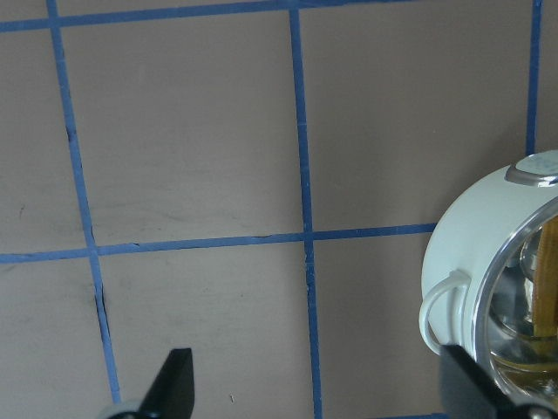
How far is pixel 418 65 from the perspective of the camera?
1.349 ft

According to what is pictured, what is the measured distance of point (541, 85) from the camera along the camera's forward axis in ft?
1.361

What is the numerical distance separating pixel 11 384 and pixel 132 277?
20.7 cm

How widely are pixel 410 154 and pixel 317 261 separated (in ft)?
0.502

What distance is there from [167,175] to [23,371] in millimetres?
297

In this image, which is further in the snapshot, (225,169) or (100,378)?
(100,378)

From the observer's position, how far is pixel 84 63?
1.344 ft

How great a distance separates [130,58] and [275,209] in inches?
8.48

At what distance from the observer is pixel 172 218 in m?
0.441

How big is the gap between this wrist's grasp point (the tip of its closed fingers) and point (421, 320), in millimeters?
205

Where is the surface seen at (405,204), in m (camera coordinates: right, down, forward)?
(0.134, -0.004, 0.438)

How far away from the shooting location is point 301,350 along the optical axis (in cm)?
47.1

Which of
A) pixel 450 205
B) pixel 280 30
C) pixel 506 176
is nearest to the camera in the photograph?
pixel 506 176

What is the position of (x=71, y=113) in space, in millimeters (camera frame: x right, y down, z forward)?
(-220, -100, 419)

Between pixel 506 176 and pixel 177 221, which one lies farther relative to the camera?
pixel 177 221

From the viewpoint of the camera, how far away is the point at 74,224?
0.442 meters

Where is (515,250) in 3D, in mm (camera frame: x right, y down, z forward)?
(179, 32, 309)

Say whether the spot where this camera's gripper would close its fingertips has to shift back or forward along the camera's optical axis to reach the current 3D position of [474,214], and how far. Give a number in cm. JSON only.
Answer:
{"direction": "forward", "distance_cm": 20.1}

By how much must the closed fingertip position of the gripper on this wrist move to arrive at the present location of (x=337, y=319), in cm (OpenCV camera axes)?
(5.1, 6.9, 30.3)

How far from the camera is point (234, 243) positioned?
446 millimetres

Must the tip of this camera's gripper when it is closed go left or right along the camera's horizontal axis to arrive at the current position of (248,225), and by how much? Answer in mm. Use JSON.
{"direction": "left", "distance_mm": 50}

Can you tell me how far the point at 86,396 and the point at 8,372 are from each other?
0.096 metres

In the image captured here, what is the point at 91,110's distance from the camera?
0.419 m

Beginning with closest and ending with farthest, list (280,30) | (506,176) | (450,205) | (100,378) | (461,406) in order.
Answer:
(461,406) < (506,176) < (280,30) < (450,205) < (100,378)

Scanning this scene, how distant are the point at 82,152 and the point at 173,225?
0.122 meters

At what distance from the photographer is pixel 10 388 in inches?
18.92

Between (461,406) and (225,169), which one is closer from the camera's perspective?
(461,406)
